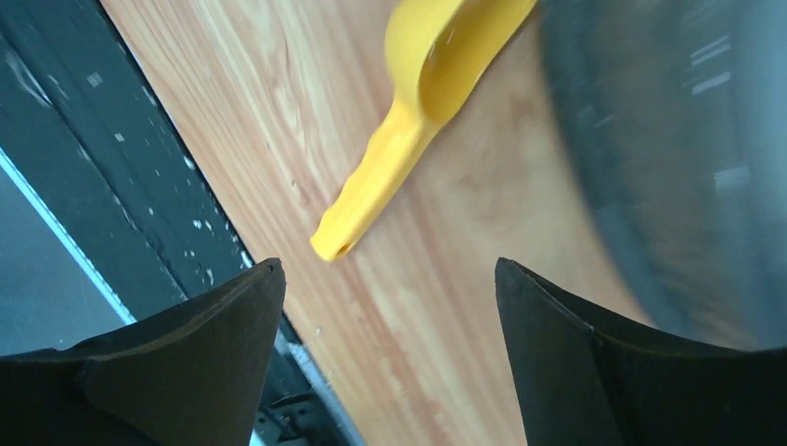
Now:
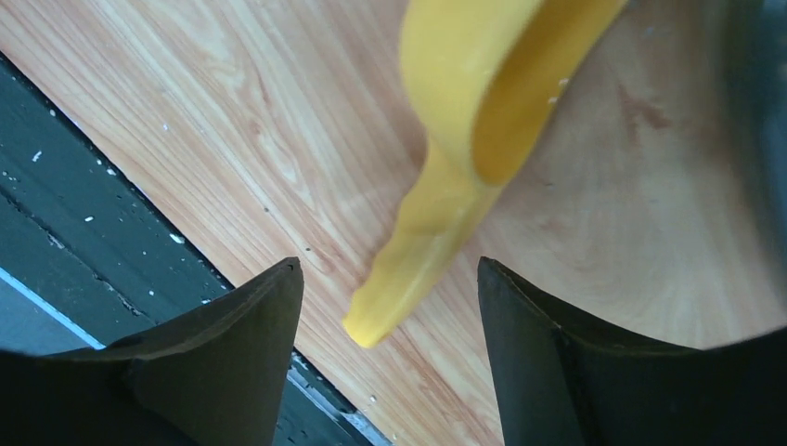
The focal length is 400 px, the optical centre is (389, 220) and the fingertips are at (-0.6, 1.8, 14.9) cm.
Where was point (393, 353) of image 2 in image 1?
[341, 283]
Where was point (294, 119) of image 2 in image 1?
[304, 80]
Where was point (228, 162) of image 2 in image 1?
[248, 104]
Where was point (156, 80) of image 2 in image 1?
[211, 38]
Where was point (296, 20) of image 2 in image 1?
[320, 15]
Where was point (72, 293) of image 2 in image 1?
[79, 203]
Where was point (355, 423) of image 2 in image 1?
[299, 356]
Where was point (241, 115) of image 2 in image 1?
[267, 72]
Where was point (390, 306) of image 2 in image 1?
[351, 218]
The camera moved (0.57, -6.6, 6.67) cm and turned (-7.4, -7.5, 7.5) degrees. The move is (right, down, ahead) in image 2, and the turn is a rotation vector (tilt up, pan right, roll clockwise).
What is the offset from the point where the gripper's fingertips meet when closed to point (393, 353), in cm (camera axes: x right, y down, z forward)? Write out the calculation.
In image 1: (341, 283)
Lens distortion: small
Corrected for the turn = (341, 283) rotated by (7.4, 7.5, -7.5) degrees = (399, 233)
Shift in y = 233 - 353 = -120 px
Pixels from centre = 233 - 220 = 13 px
Depth = (focal length * move down - pixels from centre * move ahead) / shift = (400 * (-6.6) - 13 * 6.67) / (-120) = (-2640 - 86.71) / (-120) = -2726.71 / (-120) = 22.7 cm
Right of the camera = (x - centre x) * depth / focal length = (393 - 389) * 22.7 / 400 = 0.2 cm
Down from the camera = (y - centre y) * depth / focal length = (353 - 220) * 22.7 / 400 = 7.5 cm
From the fingertips = (right, down, depth) - fingertips = (0.2, 7.5, 22.7) - (-0.6, 1.8, 14.9) = (0.8, 5.7, 7.8) cm
Would closing now pinch that exact spot? no
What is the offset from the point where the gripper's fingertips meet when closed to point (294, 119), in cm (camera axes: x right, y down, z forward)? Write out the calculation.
In image 1: (304, 80)
Lens distortion: small
Corrected for the turn = (304, 80) rotated by (7.4, 7.5, -7.5) degrees = (333, 33)
Shift in y = 33 - 119 = -86 px
Pixels from centre = 33 - 220 = -187 px
Depth = (focal length * move down - pixels from centre * move ahead) / shift = (400 * (-6.6) - (-187) * 6.67) / (-86) = (-2640 - (-1247.29)) / (-86) = -1392.71 / (-86) = 16.2 cm
Right of the camera = (x - centre x) * depth / focal length = (294 - 389) * 16.2 / 400 = -3.8 cm
Down from the camera = (y - centre y) * depth / focal length = (119 - 220) * 16.2 / 400 = -4.1 cm
From the fingertips = (right, down, depth) - fingertips = (-3.8, -4.1, 16.2) - (-0.6, 1.8, 14.9) = (-3.2, -5.9, 1.3) cm
Would closing now pinch that exact spot? no
